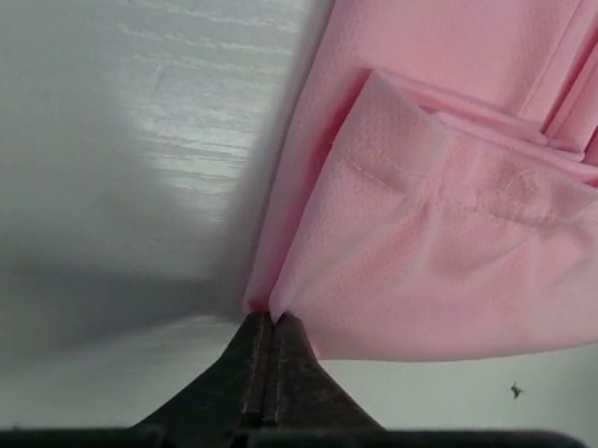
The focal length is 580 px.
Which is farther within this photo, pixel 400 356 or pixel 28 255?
pixel 400 356

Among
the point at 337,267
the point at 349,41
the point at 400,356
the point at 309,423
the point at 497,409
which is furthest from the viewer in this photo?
the point at 497,409

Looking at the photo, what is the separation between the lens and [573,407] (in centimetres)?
29.3

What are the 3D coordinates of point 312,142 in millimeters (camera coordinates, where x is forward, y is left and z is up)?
(141, -3, 20)

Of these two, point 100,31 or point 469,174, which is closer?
point 100,31

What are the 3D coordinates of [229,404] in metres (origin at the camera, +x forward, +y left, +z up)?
(0.085, 0.011, -0.027)

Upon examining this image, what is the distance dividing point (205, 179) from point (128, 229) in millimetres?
21

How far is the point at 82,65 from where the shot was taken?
113 mm

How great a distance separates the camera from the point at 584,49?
172mm

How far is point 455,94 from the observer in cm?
15.4

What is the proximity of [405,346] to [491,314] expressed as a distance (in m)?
0.039

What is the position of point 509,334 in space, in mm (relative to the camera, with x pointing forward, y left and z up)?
(218, -81, -43)

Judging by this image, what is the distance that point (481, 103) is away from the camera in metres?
0.160

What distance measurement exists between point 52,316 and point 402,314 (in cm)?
10.1

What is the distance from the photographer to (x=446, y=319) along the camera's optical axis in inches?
7.57

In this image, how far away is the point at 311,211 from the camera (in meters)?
0.146

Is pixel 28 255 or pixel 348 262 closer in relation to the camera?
pixel 28 255

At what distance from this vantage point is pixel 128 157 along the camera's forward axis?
0.409 feet

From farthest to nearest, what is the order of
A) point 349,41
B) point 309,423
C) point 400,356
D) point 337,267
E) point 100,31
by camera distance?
point 400,356
point 337,267
point 349,41
point 100,31
point 309,423

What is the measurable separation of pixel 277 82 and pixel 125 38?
3.5 centimetres

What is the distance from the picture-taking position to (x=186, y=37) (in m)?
0.120

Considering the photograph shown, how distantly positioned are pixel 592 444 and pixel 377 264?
0.258m

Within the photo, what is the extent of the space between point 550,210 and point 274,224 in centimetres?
9.5
